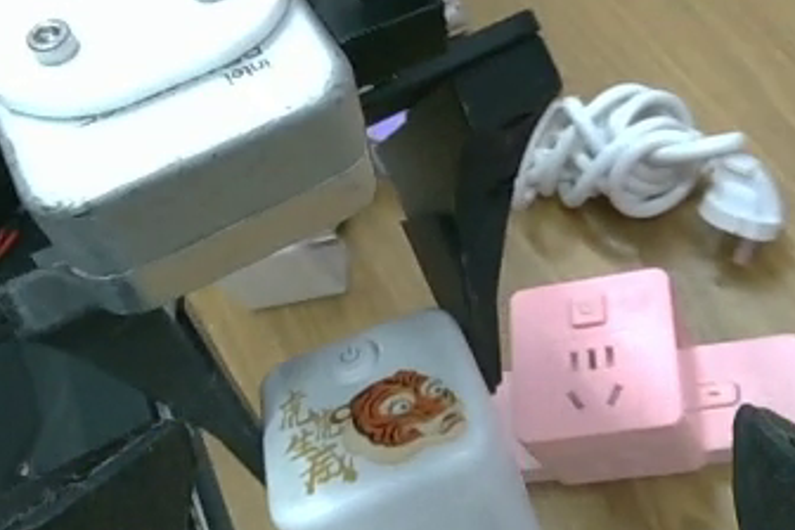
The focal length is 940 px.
Input: If this photo were flipped top to bottom, would the white cube located at 396,488 appear to the left or right of the pink power strip?
Output: Left.
Input: Would a rightward sideways sweep of the gripper, in the camera's view, be the direction that could clip the pink power strip?
Output: Yes.
Input: If the picture were flipped upside down, would the pink power strip be below the white cube located at 396,488?
Output: Yes.
Input: If a robot cleared objects in order of distance from the camera, farthest first, would the white cube located at 396,488 be cleared before the pink power strip?
Output: No.
